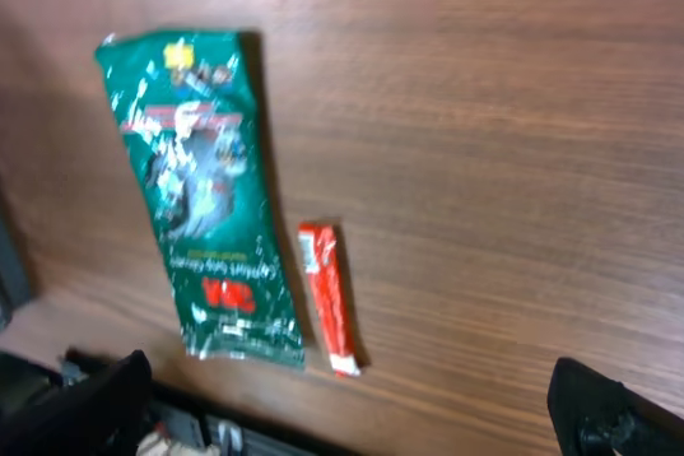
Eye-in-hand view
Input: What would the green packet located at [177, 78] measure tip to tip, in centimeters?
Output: 29.3
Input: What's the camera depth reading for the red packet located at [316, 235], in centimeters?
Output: 32.5
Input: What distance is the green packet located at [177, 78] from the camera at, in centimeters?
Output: 29.6
